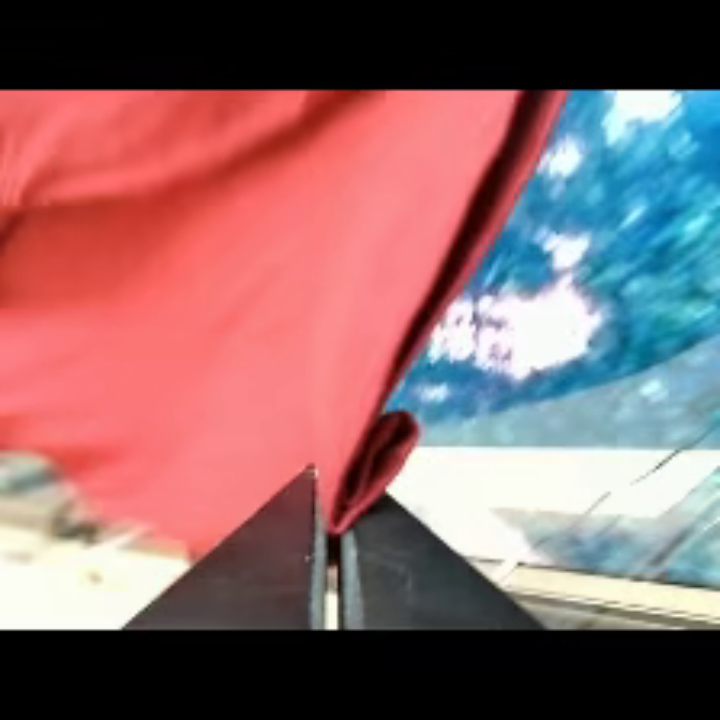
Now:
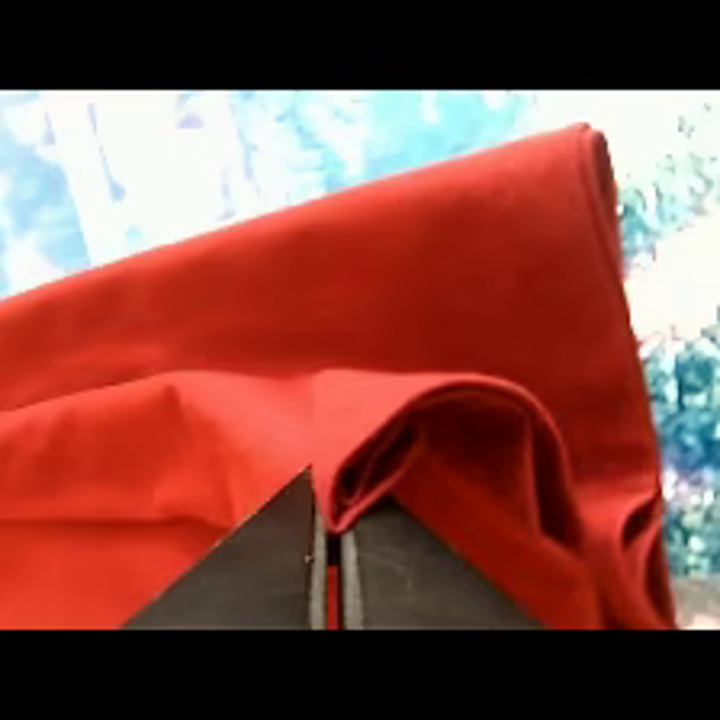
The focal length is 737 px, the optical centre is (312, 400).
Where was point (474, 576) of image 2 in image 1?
on the gripper
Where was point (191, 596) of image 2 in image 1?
on the gripper
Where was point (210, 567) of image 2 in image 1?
on the gripper
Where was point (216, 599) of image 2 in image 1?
on the gripper
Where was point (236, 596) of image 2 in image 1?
on the gripper
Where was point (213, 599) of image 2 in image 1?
on the gripper
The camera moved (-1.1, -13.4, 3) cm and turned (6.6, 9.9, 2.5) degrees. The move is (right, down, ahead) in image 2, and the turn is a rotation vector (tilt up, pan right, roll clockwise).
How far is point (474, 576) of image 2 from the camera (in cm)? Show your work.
Match in image 1: it moves with the camera, so can't triangulate
Estimated depth ≈ 11.1 cm
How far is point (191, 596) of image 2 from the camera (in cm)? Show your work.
Match in image 1: it moves with the camera, so can't triangulate
Estimated depth ≈ 10.4 cm
